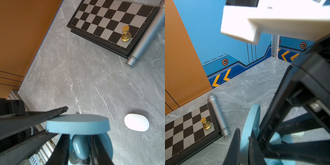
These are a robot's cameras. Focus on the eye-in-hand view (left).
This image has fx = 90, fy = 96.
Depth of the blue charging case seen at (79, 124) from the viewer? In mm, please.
about 70 millimetres
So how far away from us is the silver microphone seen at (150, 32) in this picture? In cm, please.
about 28.3 centimetres
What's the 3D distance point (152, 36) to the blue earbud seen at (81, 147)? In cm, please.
about 34.6 centimetres
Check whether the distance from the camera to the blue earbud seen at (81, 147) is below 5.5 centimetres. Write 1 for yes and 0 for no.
0
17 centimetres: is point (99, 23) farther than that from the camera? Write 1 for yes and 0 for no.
1
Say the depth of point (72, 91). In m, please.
about 0.402 metres
